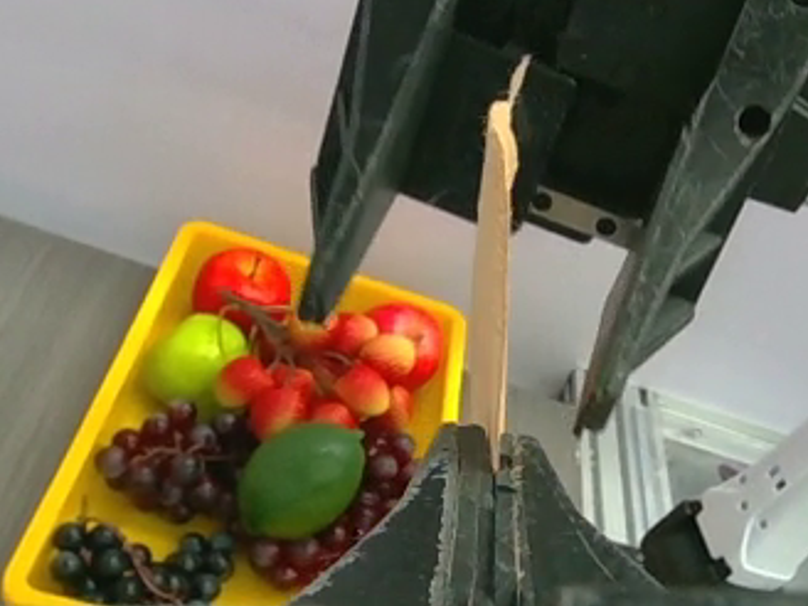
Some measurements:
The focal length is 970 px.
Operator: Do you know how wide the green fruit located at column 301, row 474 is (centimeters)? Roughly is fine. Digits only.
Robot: 7
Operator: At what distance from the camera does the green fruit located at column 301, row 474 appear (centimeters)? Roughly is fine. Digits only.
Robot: 60
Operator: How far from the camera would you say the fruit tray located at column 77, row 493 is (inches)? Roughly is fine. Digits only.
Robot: 23
